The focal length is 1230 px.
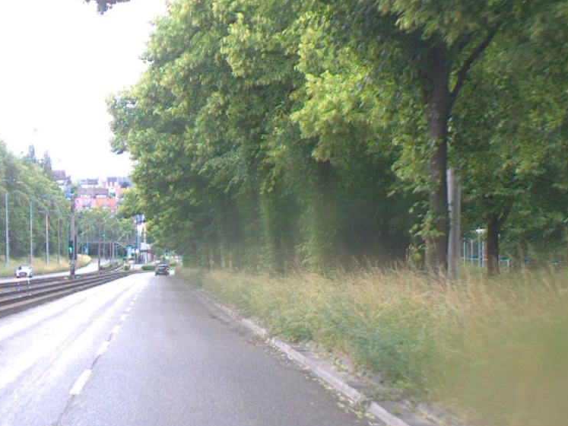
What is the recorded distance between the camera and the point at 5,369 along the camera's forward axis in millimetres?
16790

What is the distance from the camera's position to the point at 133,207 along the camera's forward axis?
75218mm

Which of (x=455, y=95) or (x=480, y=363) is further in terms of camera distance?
(x=455, y=95)

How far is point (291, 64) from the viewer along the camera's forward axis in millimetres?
25831

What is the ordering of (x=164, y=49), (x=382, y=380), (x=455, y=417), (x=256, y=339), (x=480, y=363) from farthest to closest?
(x=164, y=49)
(x=256, y=339)
(x=382, y=380)
(x=480, y=363)
(x=455, y=417)

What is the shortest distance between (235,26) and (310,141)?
124 inches

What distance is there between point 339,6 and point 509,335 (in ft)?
32.2

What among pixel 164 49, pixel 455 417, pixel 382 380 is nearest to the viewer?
pixel 455 417

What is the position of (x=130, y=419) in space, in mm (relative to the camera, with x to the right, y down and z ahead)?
(-1461, 1872, 11561)

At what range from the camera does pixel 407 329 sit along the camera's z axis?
14423mm

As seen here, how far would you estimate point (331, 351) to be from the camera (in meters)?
18.3

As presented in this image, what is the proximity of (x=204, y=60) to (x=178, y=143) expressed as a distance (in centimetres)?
2020

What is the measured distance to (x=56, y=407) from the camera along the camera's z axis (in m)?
12.5

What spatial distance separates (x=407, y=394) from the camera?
12.6m

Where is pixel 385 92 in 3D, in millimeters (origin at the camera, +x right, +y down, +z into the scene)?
(1681, -1907, 20712)

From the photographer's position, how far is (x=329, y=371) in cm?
1607

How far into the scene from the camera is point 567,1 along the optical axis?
14.4m

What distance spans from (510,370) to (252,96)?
21.2 meters

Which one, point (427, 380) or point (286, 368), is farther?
point (286, 368)

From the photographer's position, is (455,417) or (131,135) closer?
(455,417)

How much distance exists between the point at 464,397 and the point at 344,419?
4.83 feet

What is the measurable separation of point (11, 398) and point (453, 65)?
10155 millimetres

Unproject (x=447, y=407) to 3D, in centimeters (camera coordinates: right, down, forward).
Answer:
(144, 164, 1098)
